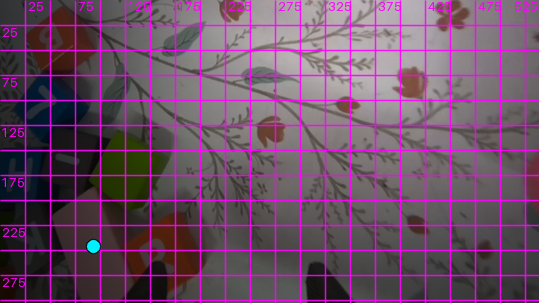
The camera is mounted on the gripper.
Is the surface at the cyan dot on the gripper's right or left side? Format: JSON {"estimate": "left"}
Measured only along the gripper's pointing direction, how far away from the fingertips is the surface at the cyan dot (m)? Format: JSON {"estimate_m": 0.030}
